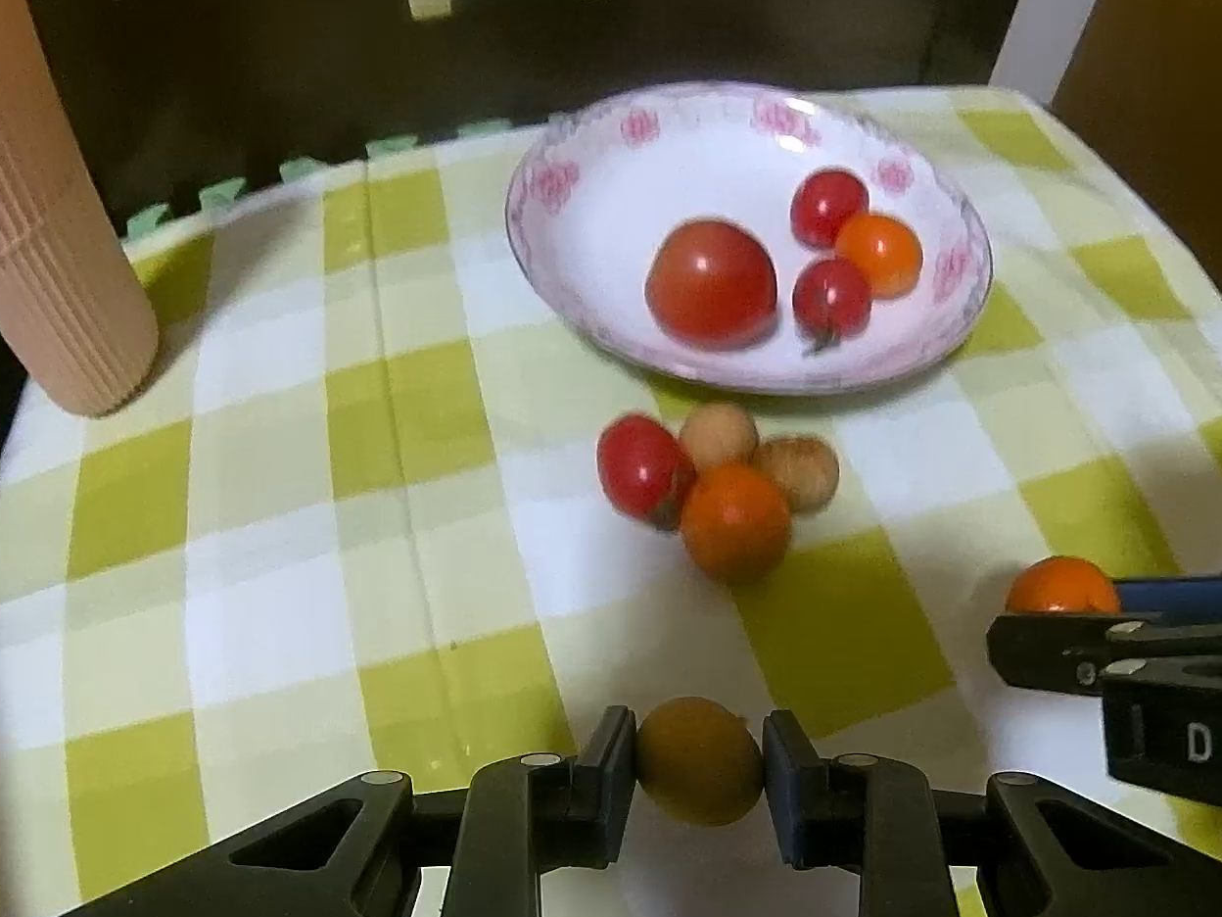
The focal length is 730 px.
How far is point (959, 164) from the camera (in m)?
0.326
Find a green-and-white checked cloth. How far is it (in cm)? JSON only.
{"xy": [265, 484], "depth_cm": 21.5}
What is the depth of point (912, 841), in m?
0.080
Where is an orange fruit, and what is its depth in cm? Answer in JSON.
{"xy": [734, 519], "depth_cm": 20.0}
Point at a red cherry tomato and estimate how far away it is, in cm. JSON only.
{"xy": [639, 468], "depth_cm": 21.1}
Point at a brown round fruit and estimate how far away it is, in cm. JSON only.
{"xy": [697, 760], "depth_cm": 13.8}
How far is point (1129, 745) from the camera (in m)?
0.112
